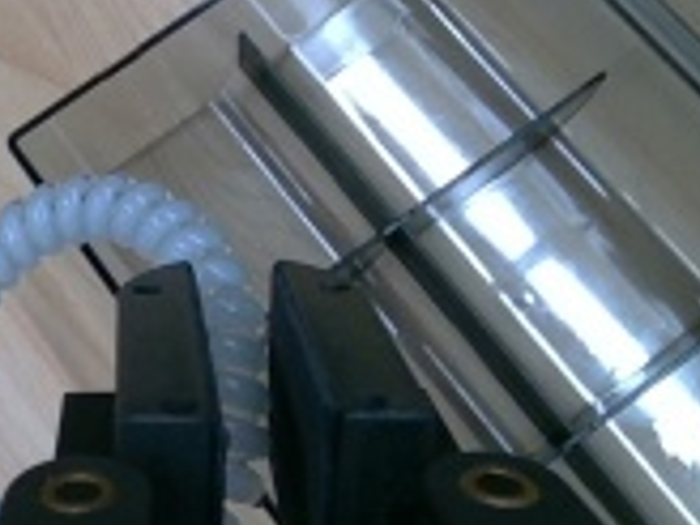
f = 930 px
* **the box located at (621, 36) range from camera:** 216 mm
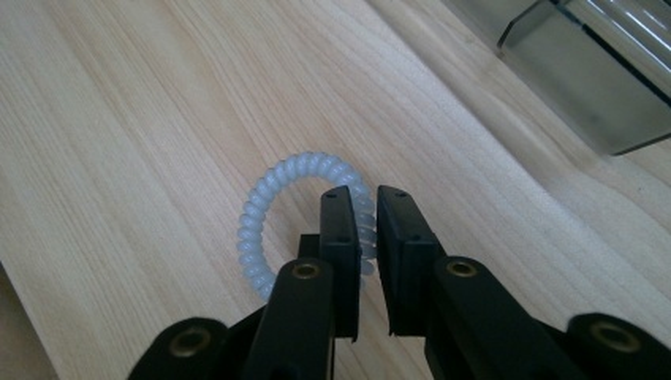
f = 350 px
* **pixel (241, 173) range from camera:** 155 mm
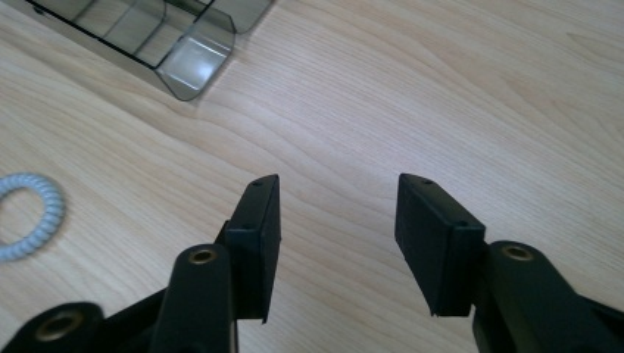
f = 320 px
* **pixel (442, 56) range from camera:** 215 mm
